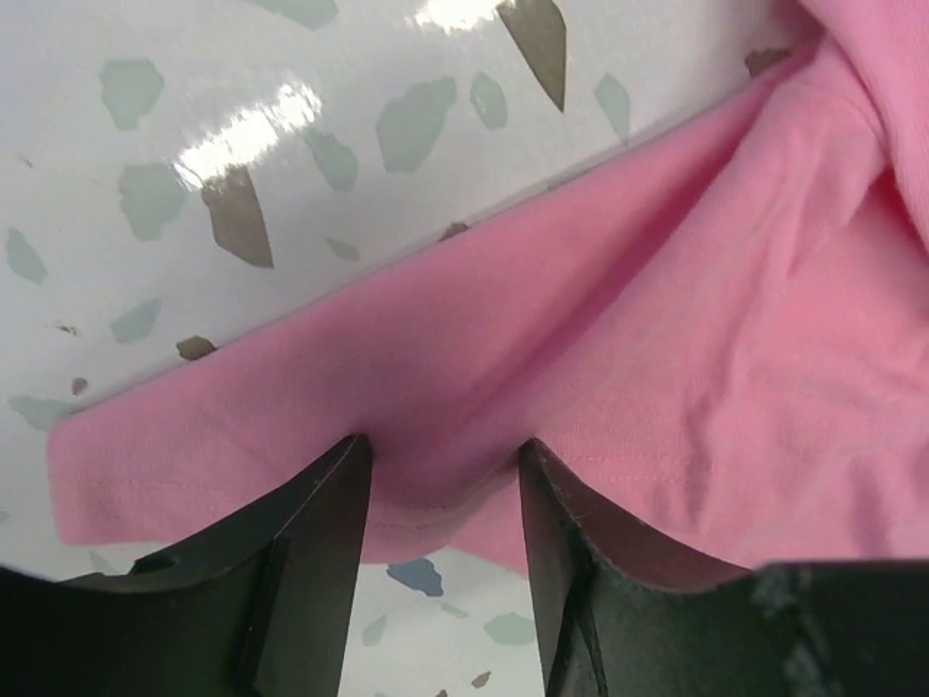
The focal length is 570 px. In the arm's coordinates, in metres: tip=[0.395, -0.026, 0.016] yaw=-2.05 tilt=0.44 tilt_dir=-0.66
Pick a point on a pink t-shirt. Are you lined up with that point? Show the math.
Pink t-shirt: pixel (653, 334)
Where the gripper would land: (441, 435)
Error right in the picture ≈ 0.055 m
Error up in the picture ≈ 0.028 m
Picture right, in the arm's axes = (cos(yaw), sin(yaw)) = (cos(-2.05), sin(-2.05)) = (-0.461, -0.887)
Picture up, in the arm's axes = (-sin(yaw), cos(yaw)) = (0.887, -0.461)
Move = error right × picture right + error up × picture up = 0.055 × (-0.461, -0.887) + 0.028 × (0.887, -0.461) = (-0.001, -0.062) m
Goal = tip + move = (0.395, -0.026) + (-0.001, -0.062) = (0.394, -0.088) m
Length of the move = √((-0.001)² + (-0.062)²) = 0.062 m
Lined up (within 0.02 m)? 0.062 ≥ 0.02, so no
